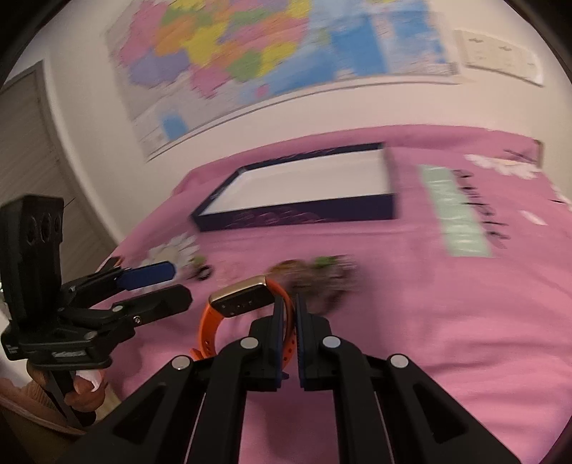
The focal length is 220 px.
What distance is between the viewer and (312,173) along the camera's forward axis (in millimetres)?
368

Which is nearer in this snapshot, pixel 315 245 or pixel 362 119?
pixel 315 245

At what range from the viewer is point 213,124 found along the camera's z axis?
19.26 inches

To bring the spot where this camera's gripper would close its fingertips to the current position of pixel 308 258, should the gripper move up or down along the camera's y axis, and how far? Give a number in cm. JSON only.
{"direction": "up", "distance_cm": 2.5}

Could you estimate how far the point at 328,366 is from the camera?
71 mm

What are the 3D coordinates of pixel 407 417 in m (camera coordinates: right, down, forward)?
(0.034, 0.048, 0.041)

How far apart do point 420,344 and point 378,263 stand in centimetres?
8.5

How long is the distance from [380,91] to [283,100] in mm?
209

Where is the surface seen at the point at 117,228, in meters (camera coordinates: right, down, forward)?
(-1.106, -0.123, 1.111)

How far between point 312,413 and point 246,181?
42.3 centimetres

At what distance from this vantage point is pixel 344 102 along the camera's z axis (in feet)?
1.218

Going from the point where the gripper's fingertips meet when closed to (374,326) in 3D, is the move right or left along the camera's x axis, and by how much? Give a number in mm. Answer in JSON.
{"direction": "right", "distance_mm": 62}

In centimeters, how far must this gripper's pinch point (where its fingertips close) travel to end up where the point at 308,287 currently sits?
5.2

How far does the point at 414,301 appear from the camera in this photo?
0.143 metres

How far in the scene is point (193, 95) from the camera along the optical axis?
43.9cm

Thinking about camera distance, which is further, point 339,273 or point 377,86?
point 377,86

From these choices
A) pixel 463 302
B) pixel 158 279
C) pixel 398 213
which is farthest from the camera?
pixel 398 213

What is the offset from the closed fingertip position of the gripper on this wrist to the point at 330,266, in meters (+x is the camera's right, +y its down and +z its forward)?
(0.035, -0.020, 0.052)

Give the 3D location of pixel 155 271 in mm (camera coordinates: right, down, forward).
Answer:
(-120, 22, 173)

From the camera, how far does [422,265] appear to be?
164 mm

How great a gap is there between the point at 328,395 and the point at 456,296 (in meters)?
0.119

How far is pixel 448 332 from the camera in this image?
0.113 metres

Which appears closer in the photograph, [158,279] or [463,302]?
[463,302]

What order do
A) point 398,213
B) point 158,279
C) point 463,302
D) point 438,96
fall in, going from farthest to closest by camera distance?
1. point 438,96
2. point 398,213
3. point 158,279
4. point 463,302

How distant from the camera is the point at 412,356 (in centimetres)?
11.4

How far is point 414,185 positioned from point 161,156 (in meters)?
0.739

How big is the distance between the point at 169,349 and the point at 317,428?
15.7 centimetres
